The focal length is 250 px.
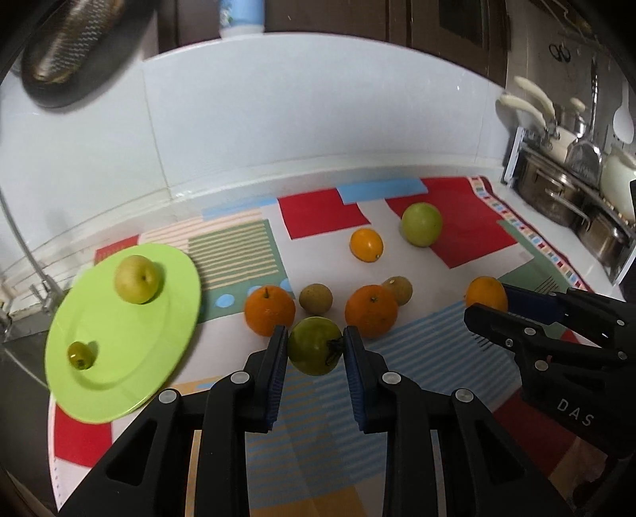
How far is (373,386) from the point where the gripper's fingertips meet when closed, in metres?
0.060

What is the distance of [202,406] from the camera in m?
0.065

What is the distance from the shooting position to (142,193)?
0.872ft

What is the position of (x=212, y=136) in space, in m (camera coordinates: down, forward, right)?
(-0.170, 0.258, -0.131)

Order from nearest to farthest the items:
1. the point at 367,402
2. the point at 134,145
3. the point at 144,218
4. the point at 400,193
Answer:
the point at 367,402
the point at 134,145
the point at 144,218
the point at 400,193

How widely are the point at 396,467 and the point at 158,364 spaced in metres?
0.179

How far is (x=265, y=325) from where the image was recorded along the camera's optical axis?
0.174 m

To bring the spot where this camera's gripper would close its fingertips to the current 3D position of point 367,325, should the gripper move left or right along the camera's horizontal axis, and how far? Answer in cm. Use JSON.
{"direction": "right", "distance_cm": 3.8}

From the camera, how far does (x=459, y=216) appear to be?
0.320 m

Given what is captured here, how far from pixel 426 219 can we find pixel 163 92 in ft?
1.133

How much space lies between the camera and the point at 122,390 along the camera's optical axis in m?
0.132

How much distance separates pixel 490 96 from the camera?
1.019ft

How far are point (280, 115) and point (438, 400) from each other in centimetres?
33.0

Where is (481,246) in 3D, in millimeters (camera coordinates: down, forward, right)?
(-32, 273, 222)

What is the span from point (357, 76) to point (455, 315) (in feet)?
1.056

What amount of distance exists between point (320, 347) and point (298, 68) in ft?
1.031

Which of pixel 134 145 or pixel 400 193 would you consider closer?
pixel 134 145

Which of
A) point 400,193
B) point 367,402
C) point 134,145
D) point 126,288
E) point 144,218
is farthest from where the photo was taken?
point 400,193

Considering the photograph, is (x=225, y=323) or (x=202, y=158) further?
(x=202, y=158)

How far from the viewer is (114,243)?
0.269 metres

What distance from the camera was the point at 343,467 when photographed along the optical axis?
116 mm

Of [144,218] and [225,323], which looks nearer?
[225,323]

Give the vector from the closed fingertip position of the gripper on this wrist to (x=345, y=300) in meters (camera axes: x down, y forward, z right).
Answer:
(-0.007, 0.086, 0.027)

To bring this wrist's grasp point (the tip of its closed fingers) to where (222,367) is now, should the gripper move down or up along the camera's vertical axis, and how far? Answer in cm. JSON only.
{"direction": "down", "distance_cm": 4.0}

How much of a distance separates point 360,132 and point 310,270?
9.07 inches

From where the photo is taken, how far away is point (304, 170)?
328 mm

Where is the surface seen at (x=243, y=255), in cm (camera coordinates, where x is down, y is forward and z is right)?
(-1.6, 26.0, -7.8)
